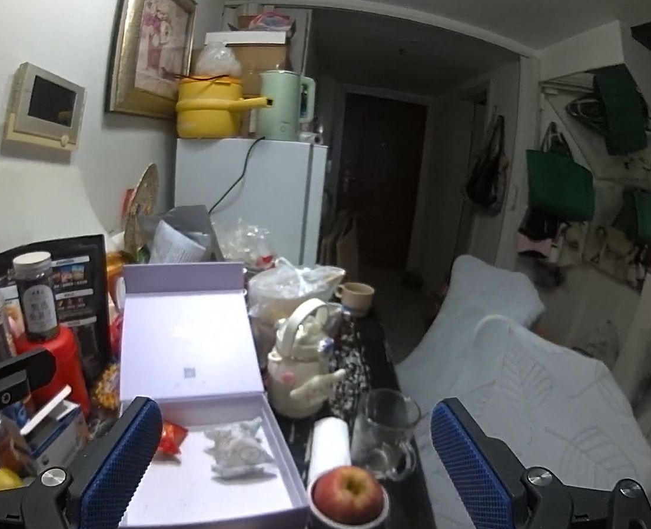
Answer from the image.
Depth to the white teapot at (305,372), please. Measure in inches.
21
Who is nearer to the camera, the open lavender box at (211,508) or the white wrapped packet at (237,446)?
open lavender box
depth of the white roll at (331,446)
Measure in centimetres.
47
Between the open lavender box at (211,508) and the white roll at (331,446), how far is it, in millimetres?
193
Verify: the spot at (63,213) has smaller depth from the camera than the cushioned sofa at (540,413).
No.
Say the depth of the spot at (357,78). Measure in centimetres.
338
